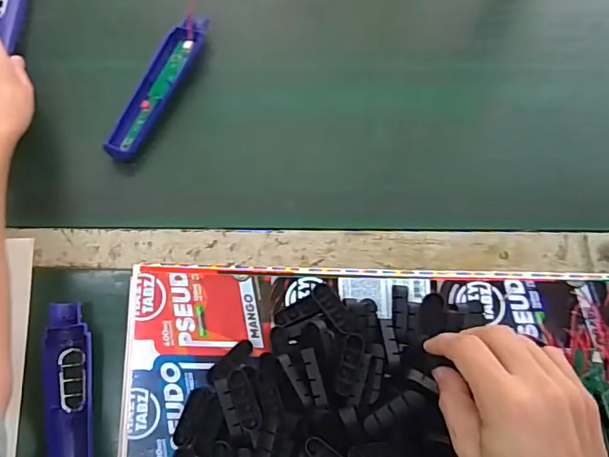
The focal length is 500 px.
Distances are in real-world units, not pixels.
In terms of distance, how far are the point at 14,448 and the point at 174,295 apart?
18.2cm

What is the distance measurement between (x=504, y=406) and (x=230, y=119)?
35.9 centimetres

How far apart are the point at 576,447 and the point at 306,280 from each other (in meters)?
0.225

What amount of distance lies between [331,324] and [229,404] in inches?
4.05

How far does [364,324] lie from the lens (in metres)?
0.417

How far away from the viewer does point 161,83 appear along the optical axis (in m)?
0.489

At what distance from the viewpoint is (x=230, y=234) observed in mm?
456

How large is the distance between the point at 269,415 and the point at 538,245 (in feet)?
0.964

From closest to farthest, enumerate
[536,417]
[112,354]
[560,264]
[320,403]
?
[536,417]
[320,403]
[112,354]
[560,264]

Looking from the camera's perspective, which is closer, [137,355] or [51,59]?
[137,355]

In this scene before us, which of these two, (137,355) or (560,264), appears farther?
(560,264)

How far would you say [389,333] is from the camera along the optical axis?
1.353ft

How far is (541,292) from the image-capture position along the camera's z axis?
0.456 metres

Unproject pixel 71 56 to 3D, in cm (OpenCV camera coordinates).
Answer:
(-24.4, -17.8, 51.1)

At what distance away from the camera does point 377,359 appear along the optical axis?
0.398m

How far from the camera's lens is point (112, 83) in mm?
511

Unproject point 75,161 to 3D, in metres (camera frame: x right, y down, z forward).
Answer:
(-0.229, -0.066, 0.479)

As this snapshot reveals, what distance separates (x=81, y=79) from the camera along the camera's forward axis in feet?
1.660

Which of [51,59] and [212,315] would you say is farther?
[51,59]

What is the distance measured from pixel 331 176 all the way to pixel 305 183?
0.028 metres

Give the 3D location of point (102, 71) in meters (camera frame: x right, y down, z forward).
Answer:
(-0.212, -0.162, 0.513)

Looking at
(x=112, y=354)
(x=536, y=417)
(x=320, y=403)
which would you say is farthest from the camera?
(x=112, y=354)

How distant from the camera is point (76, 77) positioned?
0.506 meters
